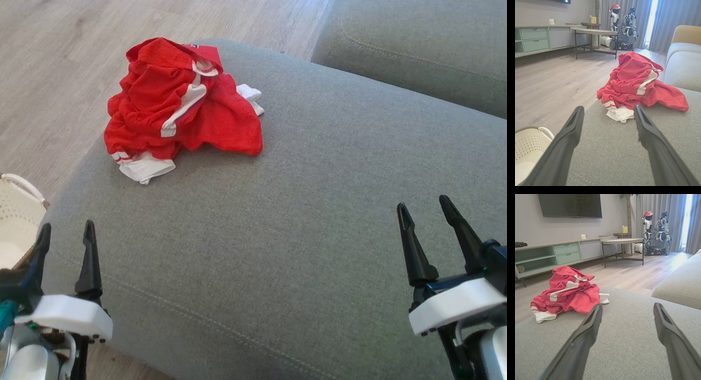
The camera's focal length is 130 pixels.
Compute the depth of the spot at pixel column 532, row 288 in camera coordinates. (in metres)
1.85
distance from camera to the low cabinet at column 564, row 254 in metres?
2.21
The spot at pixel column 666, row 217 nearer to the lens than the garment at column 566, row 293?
no
